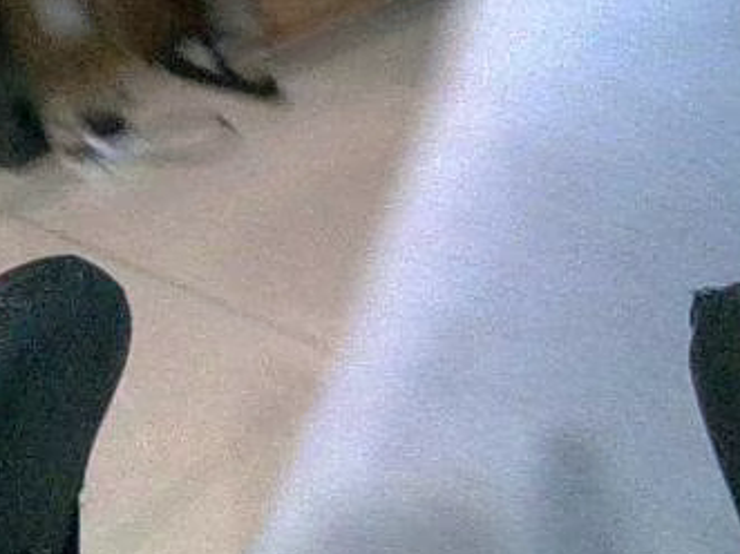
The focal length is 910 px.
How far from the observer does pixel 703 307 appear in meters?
0.10

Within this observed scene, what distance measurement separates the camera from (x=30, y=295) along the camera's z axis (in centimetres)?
8.3

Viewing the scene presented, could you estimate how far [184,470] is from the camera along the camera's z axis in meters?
0.89

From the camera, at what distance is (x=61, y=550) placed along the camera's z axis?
3.26 inches

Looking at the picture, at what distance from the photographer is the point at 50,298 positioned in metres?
0.08
